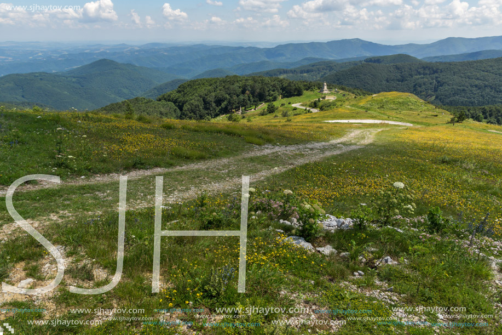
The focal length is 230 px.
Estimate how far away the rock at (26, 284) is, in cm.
437.1
